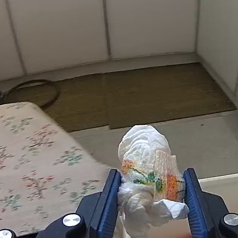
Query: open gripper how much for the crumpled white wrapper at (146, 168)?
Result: Around 3.0 centimetres across.
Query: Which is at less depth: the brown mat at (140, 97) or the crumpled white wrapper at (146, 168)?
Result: The crumpled white wrapper is closest.
